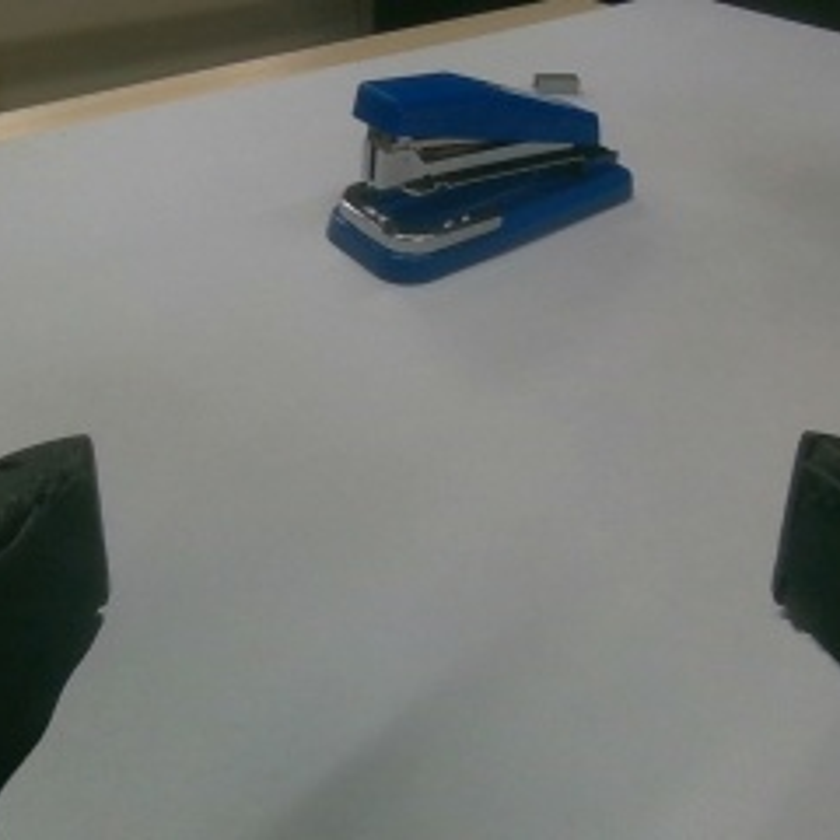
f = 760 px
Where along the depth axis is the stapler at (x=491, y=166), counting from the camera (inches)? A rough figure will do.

about 12 in

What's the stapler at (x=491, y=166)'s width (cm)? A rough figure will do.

about 6 cm

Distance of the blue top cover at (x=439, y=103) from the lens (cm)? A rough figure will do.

about 26 cm

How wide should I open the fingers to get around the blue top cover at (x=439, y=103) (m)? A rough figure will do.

about 0.02 m

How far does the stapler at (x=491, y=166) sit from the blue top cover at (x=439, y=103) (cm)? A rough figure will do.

about 4 cm

